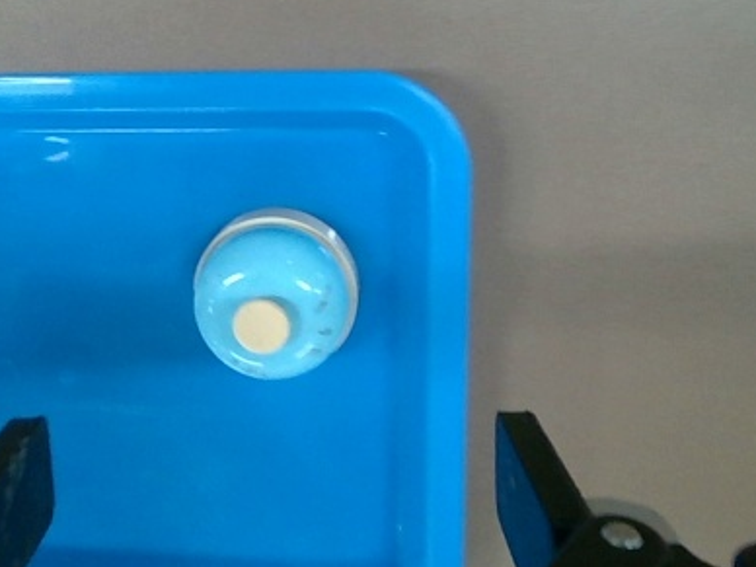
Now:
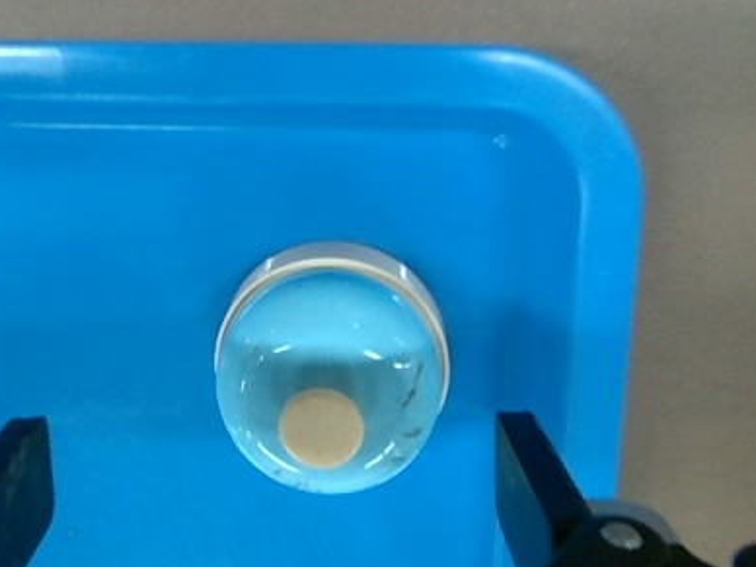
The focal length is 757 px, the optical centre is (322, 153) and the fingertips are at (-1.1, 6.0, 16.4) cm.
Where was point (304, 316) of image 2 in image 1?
[253, 255]
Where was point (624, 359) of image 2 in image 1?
[464, 285]
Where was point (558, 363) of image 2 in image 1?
[423, 290]
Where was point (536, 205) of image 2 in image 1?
[411, 181]
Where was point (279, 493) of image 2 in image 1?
[237, 385]
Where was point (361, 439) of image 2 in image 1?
[289, 333]
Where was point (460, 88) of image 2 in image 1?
[349, 100]
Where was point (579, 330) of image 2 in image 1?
[435, 267]
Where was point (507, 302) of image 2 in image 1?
[394, 251]
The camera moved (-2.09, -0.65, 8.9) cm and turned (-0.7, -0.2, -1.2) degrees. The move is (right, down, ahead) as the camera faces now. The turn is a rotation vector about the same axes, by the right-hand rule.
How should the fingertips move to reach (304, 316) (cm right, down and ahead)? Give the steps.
In image 1: (253, 255)
Lens distortion: small
With the camera's turn undone = (253, 255) rotated by (0.7, 0.2, 1.2) degrees = (254, 244)
Parallax in y = 244 - 316 = -72 px
Pixels from centre = 244 - 153 = 91 px
Depth = (focal length * move down - pixels from centre * move ahead) / parallax = (757 * (-0.65) - 91 * 8.9) / (-72) = (-492.05 - 809.9) / (-72) = -1301.95 / (-72) = 18.1 cm
Right of the camera = (x - centre x) * depth / focal length = (304 - 322) * 18.1 / 757 = -0.4 cm
Down from the camera = (y - centre y) * depth / focal length = (316 - 153) * 18.1 / 757 = 3.9 cm
From the fingertips = (right, down, depth) - fingertips = (-0.4, 3.9, 18.1) - (-1.1, 6.0, 16.4) = (0.7, -2.1, 1.7) cm
Between the fingers? no
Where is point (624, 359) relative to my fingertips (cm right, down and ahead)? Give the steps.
In image 1: (464, 285)
Lens distortion: small
With the camera's turn undone = (464, 285) rotated by (0.7, 0.2, 1.2) degrees = (464, 279)
Parallax in x = 464 - 624 = -160 px
Pixels from centre = 464 - 322 = 142 px
Depth = (focal length * move right - pixels from centre * move ahead) / parallax = (757 * (-2.09) - 142 * 8.9) / (-160) = (-1582.13 - 1263.8) / (-160) = -2845.93 / (-160) = 17.8 cm
Right of the camera = (x - centre x) * depth / focal length = (624 - 322) * 17.8 / 757 = 7.1 cm
Down from the camera = (y - centre y) * depth / focal length = (359 - 153) * 17.8 / 757 = 4.8 cm
From the fingertips = (right, down, depth) - fingertips = (7.1, 4.8, 17.8) - (-1.1, 6.0, 16.4) = (8.2, -1.2, 1.4) cm
Between the fingers? no
